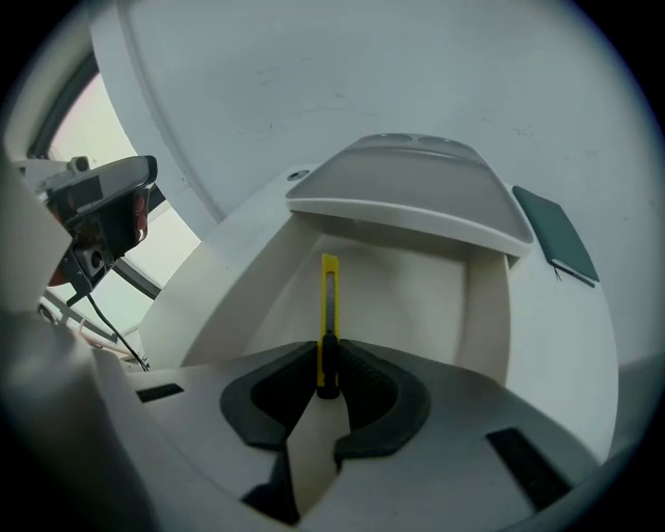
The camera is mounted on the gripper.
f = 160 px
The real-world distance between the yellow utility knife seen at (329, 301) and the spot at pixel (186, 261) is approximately 32.9 cm.
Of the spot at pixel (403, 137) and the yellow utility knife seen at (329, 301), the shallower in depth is the yellow utility knife seen at (329, 301).
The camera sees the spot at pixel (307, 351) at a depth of 9.3 cm.
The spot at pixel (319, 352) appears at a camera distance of 10.2 cm.
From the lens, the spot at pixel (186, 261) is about 25.1 cm away.
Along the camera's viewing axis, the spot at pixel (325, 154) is 48.5 cm out.
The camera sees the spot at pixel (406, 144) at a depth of 18.6 cm.
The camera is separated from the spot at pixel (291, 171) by 42.7 cm.
